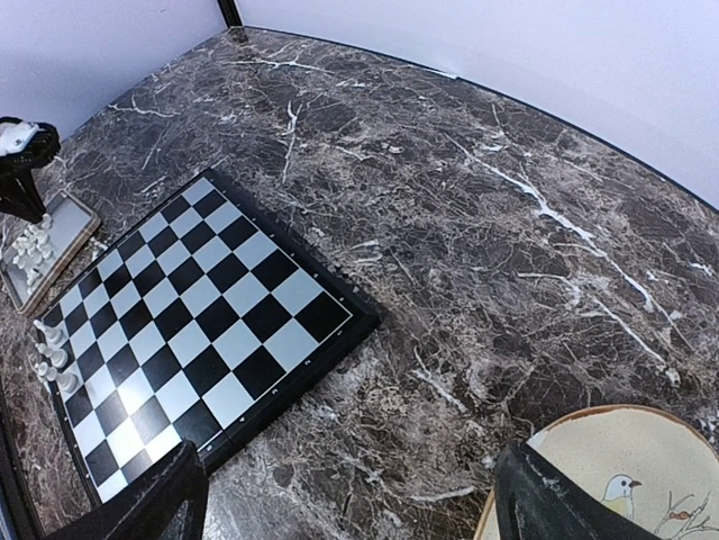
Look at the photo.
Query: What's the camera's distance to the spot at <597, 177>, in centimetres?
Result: 33.6
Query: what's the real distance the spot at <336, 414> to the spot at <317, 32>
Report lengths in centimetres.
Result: 69.1
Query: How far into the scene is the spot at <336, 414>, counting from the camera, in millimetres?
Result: 261
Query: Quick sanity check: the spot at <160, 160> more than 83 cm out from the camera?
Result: No.
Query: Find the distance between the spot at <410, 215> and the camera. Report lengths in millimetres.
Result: 349
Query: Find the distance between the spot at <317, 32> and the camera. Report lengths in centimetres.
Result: 65.2
